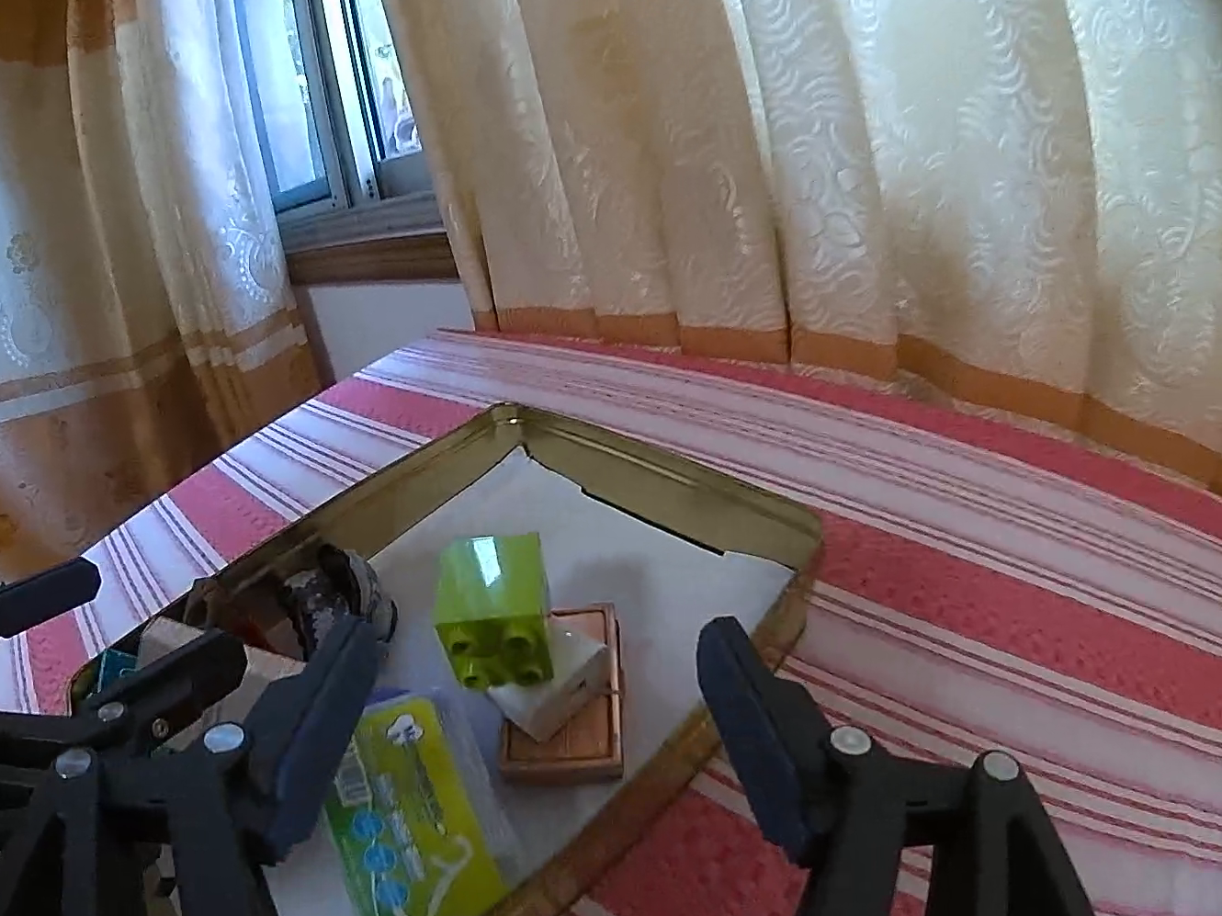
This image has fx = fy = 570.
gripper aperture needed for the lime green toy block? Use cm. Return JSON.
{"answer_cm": 3.3}
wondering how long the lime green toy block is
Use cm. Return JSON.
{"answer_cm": 4.7}
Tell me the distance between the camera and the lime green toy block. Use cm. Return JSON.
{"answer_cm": 16.4}
